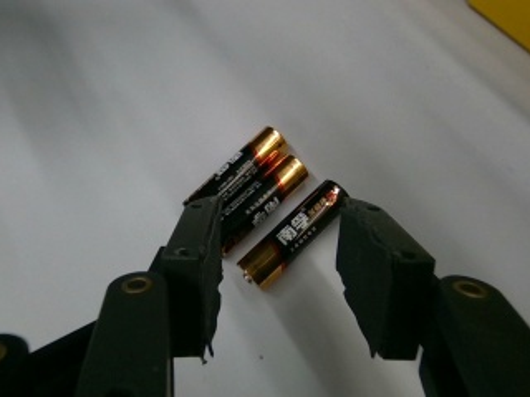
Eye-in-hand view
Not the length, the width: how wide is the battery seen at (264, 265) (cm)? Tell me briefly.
From the image, the width of the battery seen at (264, 265) is estimated at 1.3 centimetres.
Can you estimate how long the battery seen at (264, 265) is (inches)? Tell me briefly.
From one end to the other, the battery seen at (264, 265) is roughly 2.0 inches.
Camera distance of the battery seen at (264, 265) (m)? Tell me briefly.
The camera is separated from the battery seen at (264, 265) by 0.133 metres.
